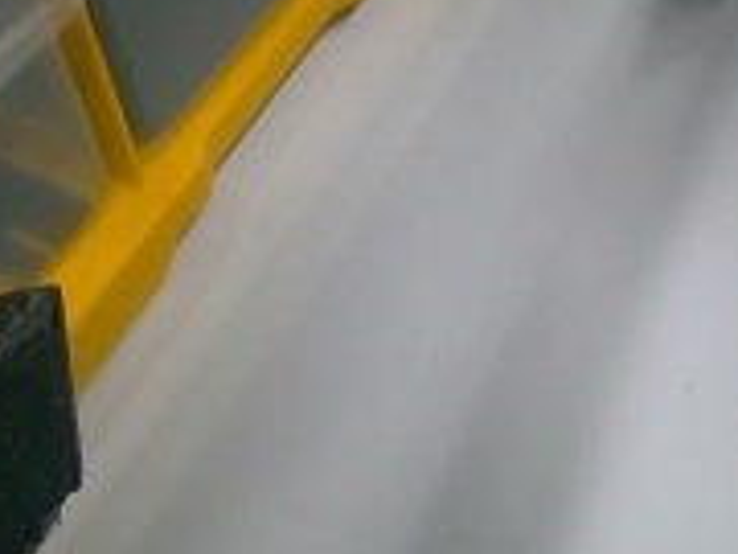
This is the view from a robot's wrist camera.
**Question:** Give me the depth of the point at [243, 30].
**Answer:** 266 mm

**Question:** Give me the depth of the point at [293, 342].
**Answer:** 244 mm

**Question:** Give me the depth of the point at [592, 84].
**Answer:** 297 mm

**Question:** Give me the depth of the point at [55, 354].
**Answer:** 85 mm

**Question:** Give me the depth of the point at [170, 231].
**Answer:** 245 mm

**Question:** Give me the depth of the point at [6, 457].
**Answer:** 77 mm

